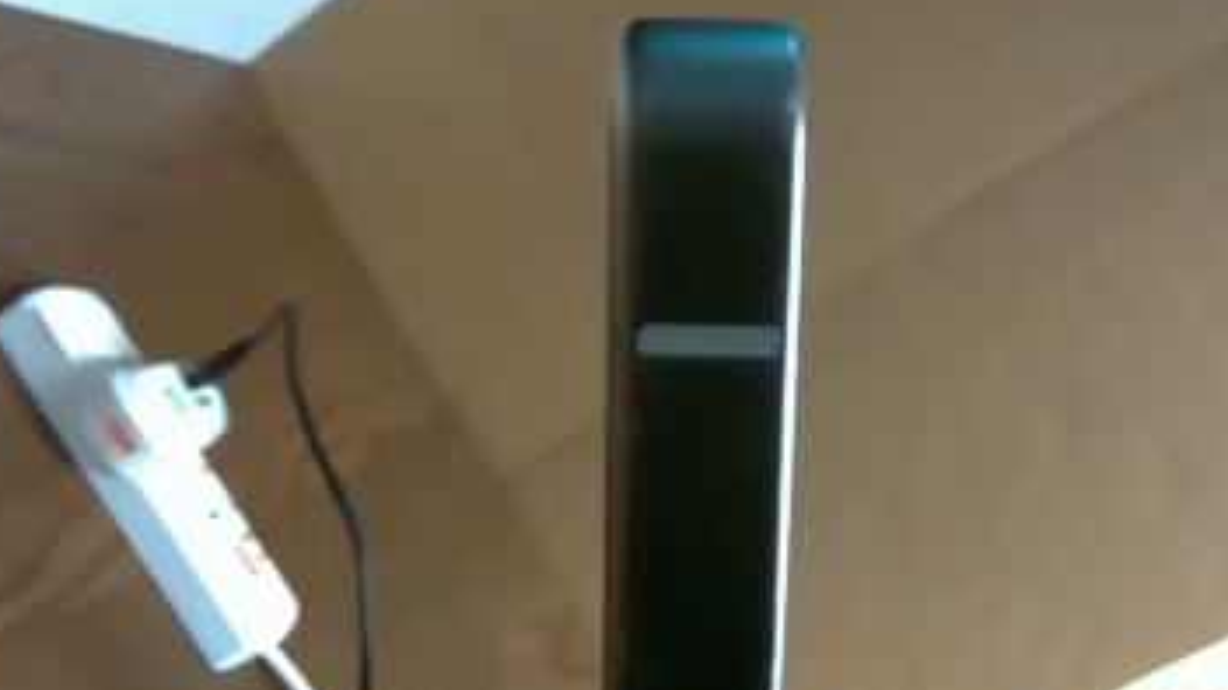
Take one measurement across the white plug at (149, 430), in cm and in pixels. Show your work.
Physical span ≈ 21.0 cm
Edge pixels: (55, 288), (286, 634)
Apparent span = √((286 - 55)² + (634 - 288)²) = 416 px
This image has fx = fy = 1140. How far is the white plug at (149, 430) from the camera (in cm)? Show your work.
Depth = focal length · physical span / apparent span = 1140 · 21.0 / 416 = 57.5 cm
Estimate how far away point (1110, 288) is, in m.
0.88
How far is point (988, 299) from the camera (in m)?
0.90
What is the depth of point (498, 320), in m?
0.99
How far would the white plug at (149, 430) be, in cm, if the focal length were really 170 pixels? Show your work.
Depth = focal length · physical span / apparent span = 170 · 21.0 / 416 = 8.6 cm
